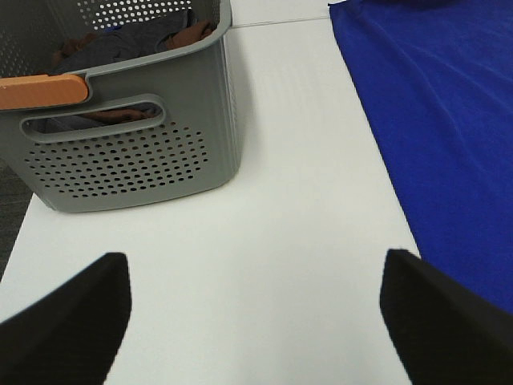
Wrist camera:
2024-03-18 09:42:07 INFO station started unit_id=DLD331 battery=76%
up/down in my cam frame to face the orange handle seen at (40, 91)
up
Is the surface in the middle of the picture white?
Yes, it is white.
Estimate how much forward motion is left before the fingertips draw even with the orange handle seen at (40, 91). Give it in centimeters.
20.5
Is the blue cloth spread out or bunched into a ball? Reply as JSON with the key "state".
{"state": "spread out"}
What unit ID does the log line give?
DLD331
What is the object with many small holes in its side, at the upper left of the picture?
A grey plastic basket
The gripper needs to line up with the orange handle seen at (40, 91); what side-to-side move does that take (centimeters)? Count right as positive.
-15.9
